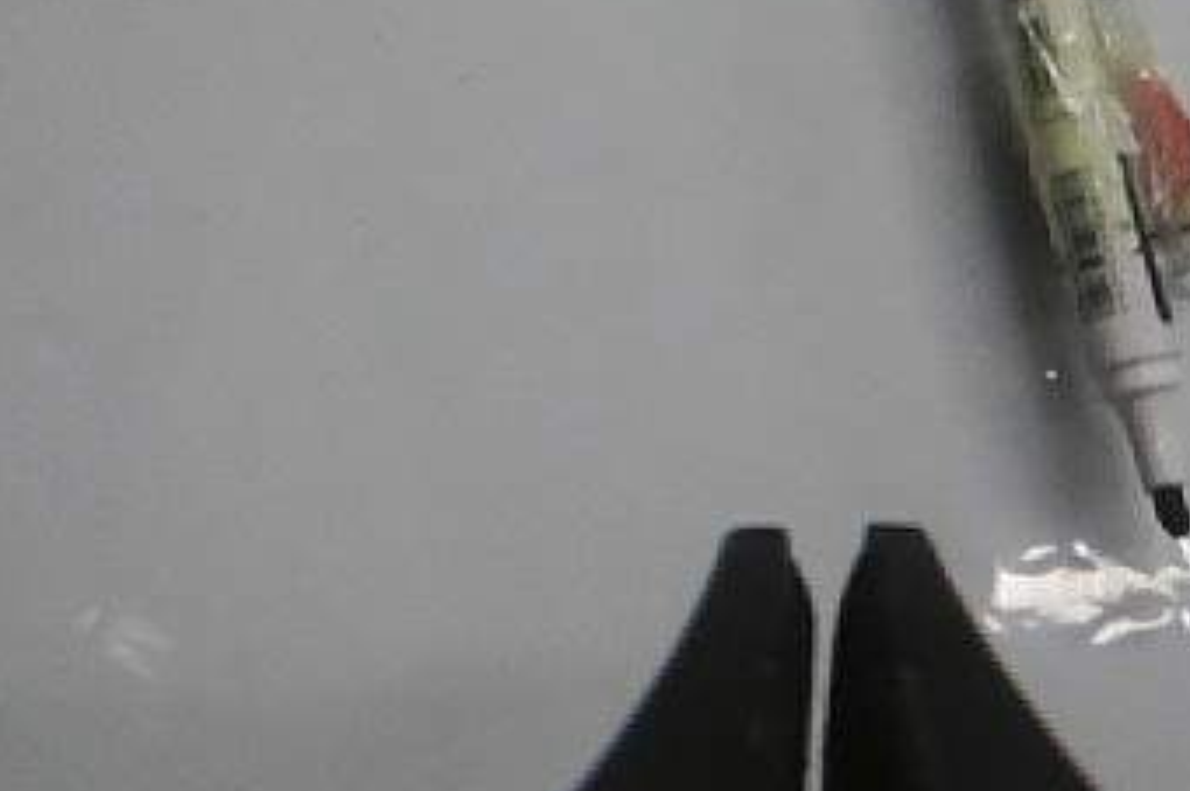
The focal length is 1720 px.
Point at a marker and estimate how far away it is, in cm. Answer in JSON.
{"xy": [1069, 110], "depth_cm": 27.8}
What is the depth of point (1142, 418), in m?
0.270
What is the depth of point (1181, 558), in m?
0.279
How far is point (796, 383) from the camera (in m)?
0.290
